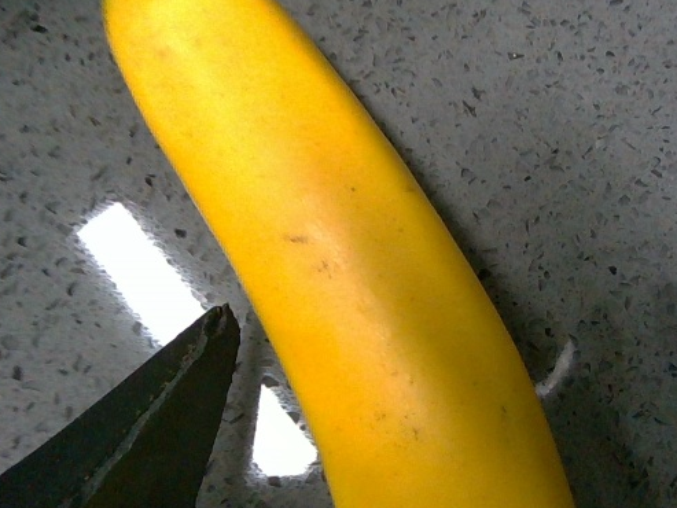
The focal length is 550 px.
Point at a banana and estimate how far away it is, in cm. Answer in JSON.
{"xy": [407, 375], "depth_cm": 7.7}
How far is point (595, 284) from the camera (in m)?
0.117
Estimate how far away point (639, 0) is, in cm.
13.4
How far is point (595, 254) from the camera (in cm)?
11.8
